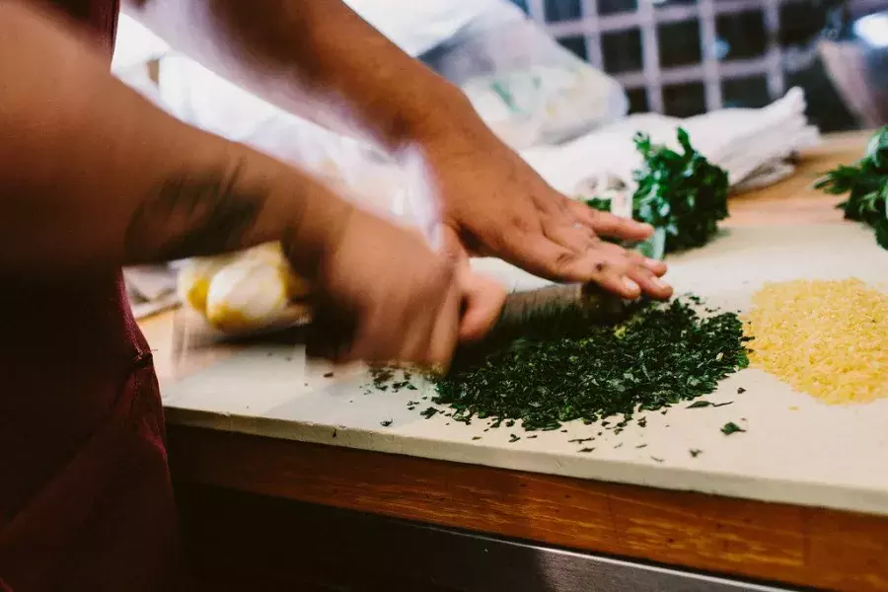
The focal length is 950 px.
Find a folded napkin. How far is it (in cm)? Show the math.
Position in the image: (707, 132)
Opposite edges: (530, 162), (817, 132)
Size in the image = √((817 - 530)² + (162 - 132)²) = 289 px
Actual size ≈ 25.6 cm
Depth = focal length × actual size / size in the image = 950 × 25.6 / 289 = 84.2 cm
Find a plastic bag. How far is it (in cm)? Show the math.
Position in the image: (528, 81)
Opposite edges: (445, 43), (613, 120)
Size in the image = √((613 - 445)² + (120 - 43)²) = 185 px
Actual size ≈ 18.5 cm
Depth = focal length × actual size / size in the image = 950 × 18.5 / 185 = 95.0 cm
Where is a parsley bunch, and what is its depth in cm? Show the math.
Position in the image: (677, 193)
Opposite edges: (634, 141), (716, 231)
Size in the image = √((716 - 634)² + (231 - 141)²) = 122 px
Actual size ≈ 9.1 cm
Depth = focal length × actual size / size in the image = 950 × 9.1 / 122 = 70.9 cm
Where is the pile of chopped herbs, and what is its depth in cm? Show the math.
Position in the image: (595, 368)
Opposite edges: (432, 398), (743, 341)
Size in the image = √((743 - 432)² + (398 - 341)²) = 316 px
Actual size ≈ 16.6 cm
Depth = focal length × actual size / size in the image = 950 × 16.6 / 316 = 49.9 cm
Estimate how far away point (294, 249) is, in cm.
42.8
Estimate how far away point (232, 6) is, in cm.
58.6
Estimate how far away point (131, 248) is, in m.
0.397
